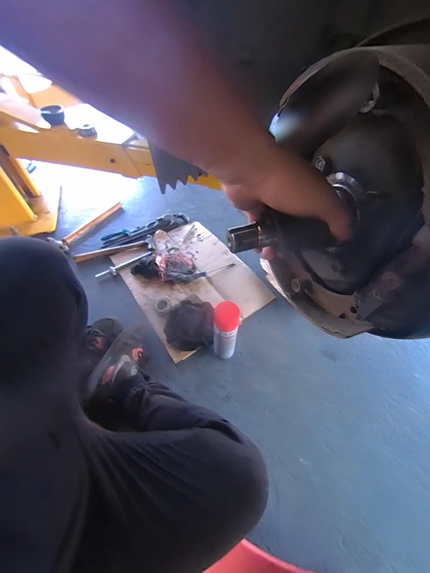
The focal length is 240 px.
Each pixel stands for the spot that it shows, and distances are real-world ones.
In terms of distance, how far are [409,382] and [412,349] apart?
0.116 m

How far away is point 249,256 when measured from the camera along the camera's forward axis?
106.1 centimetres

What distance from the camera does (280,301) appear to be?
2.872 ft

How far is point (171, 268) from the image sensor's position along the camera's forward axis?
3.161 ft

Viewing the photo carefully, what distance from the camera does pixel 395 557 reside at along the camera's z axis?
504mm

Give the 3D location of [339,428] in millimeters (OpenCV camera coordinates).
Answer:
(338, 385, 645)

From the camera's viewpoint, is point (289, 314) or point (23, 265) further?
point (289, 314)

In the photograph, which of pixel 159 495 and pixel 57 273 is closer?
pixel 159 495

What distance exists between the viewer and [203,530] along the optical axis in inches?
13.89

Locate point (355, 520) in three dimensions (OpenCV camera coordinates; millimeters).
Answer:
(317, 528, 536)

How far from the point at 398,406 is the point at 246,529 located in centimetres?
56.0

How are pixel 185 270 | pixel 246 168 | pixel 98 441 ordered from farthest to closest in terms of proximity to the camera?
pixel 185 270 > pixel 98 441 > pixel 246 168

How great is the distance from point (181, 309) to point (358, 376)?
593mm

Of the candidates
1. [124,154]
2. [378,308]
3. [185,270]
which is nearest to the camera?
[378,308]

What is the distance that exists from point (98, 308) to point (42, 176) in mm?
1229

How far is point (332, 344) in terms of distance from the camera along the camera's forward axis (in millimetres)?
777

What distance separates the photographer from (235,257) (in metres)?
0.989

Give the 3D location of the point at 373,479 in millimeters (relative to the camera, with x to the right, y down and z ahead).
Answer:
(388, 474, 582)

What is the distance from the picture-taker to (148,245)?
1032 mm

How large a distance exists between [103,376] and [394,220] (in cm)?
67.2

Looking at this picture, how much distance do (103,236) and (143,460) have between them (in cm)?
96.2

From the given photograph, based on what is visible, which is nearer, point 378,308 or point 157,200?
point 378,308

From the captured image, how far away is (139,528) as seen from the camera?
0.344m
